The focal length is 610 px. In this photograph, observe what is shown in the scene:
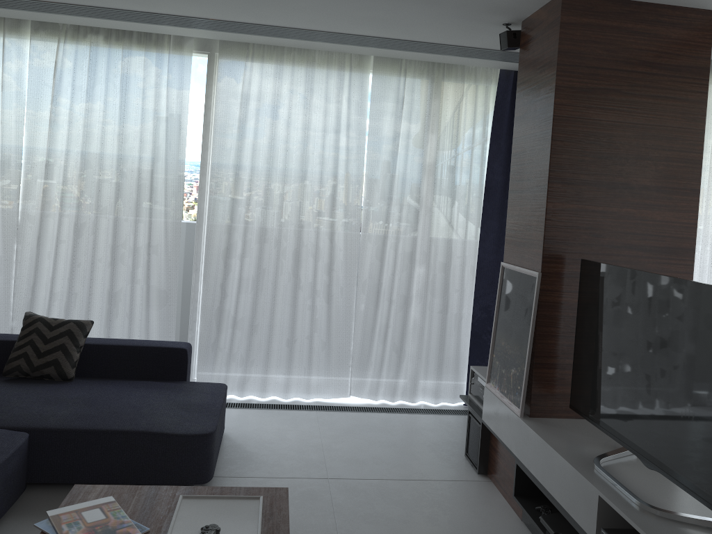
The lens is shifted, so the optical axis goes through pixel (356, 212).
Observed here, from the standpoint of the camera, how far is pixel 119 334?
441cm

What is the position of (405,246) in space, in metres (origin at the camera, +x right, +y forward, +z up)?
(0.37, 4.61, -0.26)

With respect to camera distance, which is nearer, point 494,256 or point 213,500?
point 213,500

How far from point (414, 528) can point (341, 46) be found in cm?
299

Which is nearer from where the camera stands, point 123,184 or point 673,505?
point 673,505

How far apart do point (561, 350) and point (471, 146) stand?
202 cm

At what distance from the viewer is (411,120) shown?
4568 mm

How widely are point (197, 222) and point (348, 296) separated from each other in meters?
1.24

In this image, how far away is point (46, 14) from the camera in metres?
3.99

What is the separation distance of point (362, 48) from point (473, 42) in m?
0.79

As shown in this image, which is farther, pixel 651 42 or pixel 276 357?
pixel 276 357

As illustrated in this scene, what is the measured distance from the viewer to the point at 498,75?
4.61m

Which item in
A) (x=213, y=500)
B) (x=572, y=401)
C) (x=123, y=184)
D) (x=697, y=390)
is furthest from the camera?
(x=123, y=184)

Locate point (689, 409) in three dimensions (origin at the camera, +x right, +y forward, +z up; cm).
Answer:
(112, 207, -66)

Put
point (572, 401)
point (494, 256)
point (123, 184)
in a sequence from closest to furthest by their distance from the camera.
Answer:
1. point (572, 401)
2. point (123, 184)
3. point (494, 256)

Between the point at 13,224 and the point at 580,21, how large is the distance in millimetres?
3849

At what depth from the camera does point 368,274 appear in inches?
180

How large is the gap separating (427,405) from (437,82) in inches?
95.5

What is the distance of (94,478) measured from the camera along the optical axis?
2.95m

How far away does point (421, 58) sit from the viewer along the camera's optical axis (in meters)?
4.45

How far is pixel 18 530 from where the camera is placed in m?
2.57

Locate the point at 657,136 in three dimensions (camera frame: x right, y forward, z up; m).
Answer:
(1.48, 3.01, 0.37)

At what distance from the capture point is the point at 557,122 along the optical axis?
294 cm
